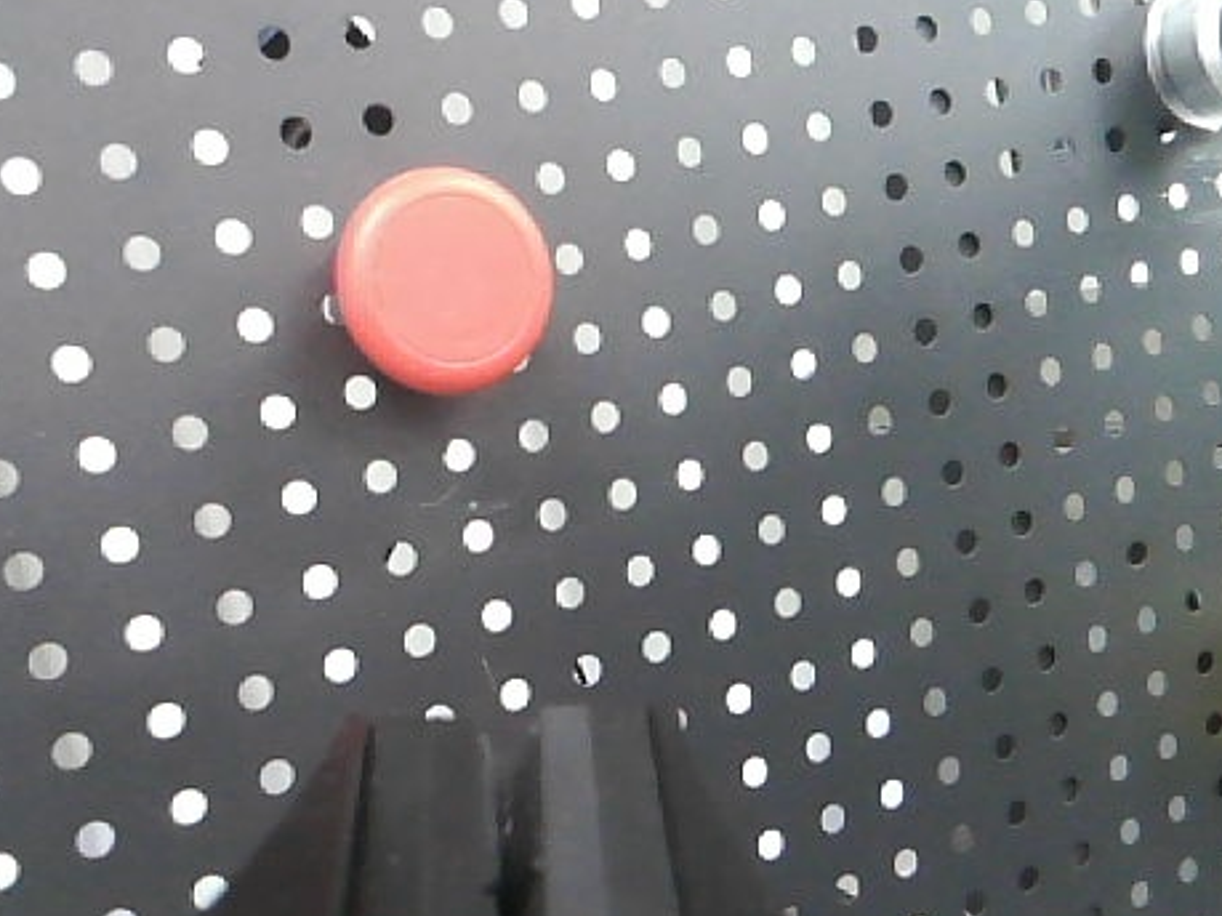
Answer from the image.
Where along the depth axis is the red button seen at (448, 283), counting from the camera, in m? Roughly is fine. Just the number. 0.23
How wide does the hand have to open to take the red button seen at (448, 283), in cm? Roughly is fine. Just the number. 4
